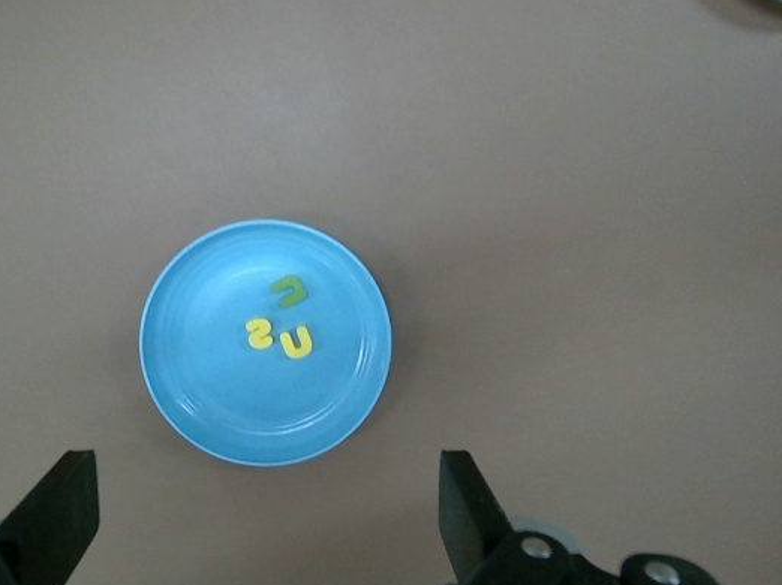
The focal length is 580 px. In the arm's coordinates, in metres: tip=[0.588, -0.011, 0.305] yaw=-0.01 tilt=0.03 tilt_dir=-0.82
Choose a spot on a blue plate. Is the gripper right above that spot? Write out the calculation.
Blue plate: at (267, 332)
Where the gripper would land: (285, 277)
Gap right in the picture ≈ -0.016 m
Gap up in the picture ≈ -0.044 m
Picture right, in the arm's axes = (cos(yaw), sin(yaw)) = (cos(-0.01), sin(-0.01)) = (1.000, -0.010)
Picture up, in the arm's axes = (-sin(yaw), cos(yaw)) = (0.010, 1.000)
Move = gap right × picture right + gap up × picture up = -0.016 × (1.000, -0.010) + (-0.044) × (0.010, 1.000) = (-0.016, -0.044) m
Target = tip + move = (0.588, -0.011) + (-0.016, -0.044) = (0.572, -0.055) m
Distance to move = √((-0.016)² + (-0.044)²) = 0.047 m
Lined up (within 0.02 m)? 0.047 ≥ 0.02, so no
